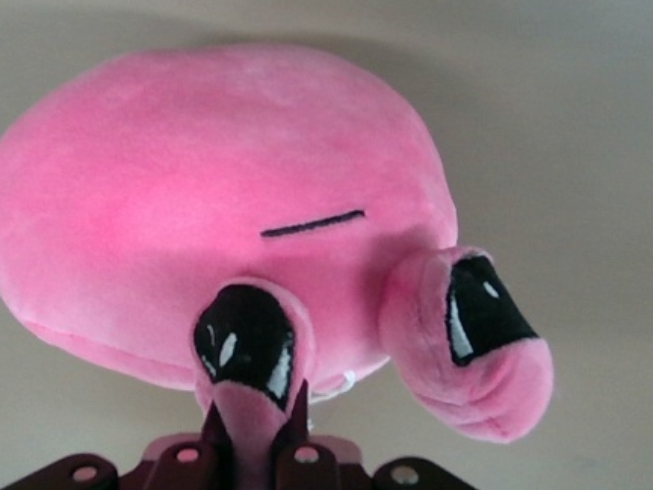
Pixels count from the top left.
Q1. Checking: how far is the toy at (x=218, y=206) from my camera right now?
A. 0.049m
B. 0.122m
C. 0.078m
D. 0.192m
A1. D.

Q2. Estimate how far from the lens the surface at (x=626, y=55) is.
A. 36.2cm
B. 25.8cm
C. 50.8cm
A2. A.

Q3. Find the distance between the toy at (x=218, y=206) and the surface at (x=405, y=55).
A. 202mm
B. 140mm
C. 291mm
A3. A.

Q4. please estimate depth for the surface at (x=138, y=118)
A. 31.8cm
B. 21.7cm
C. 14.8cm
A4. B.

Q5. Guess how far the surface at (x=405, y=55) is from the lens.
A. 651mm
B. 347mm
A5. B.

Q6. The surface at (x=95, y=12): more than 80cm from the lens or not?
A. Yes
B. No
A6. B.

